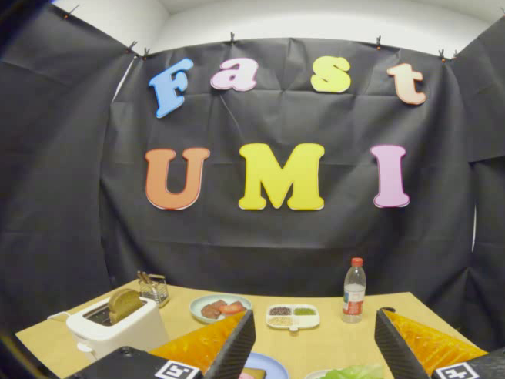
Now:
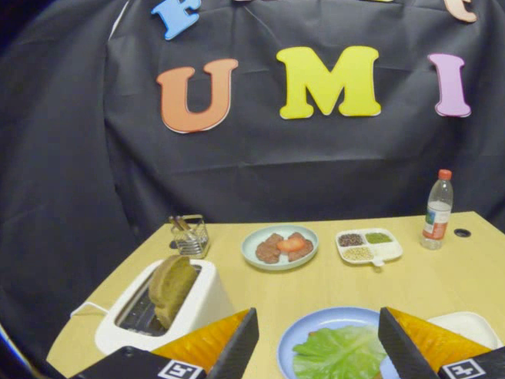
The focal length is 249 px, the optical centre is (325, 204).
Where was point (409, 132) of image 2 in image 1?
[348, 224]
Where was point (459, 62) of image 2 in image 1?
[400, 151]
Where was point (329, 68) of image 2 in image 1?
[281, 165]
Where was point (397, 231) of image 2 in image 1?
[323, 307]
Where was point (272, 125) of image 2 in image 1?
[231, 213]
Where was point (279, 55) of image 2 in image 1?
[241, 151]
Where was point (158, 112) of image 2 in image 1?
[143, 186]
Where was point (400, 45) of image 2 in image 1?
[347, 140]
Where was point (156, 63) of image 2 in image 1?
[147, 138]
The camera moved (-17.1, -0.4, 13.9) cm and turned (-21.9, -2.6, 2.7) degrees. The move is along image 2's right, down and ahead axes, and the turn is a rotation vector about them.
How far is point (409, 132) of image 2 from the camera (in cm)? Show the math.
Match in image 1: (348, 224)
Lens distortion: too large to triangulate
Depth by eye ≈ 84.8 cm
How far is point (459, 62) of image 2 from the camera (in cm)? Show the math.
Match in image 1: (400, 151)
Lens distortion: too large to triangulate
Depth by eye ≈ 70.7 cm
